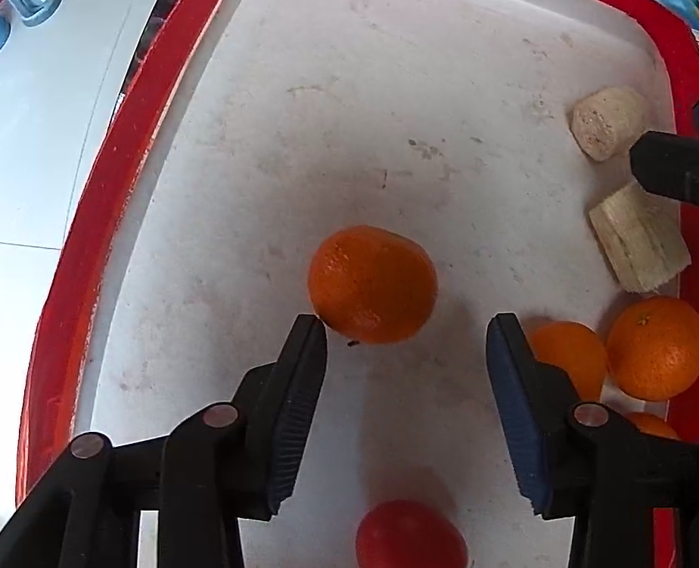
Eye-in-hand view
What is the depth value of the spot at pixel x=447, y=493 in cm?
14.0 centimetres
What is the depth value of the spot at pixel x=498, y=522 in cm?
13.9 centimetres
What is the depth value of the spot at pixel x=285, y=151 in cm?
15.4 centimetres
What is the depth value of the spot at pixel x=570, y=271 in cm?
15.2 centimetres
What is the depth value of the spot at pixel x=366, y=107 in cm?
15.7 centimetres
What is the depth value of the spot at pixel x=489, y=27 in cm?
16.6 centimetres
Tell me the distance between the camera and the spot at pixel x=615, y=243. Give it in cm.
13.9 centimetres
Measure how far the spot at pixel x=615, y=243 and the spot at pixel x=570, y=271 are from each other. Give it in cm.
2.0 centimetres
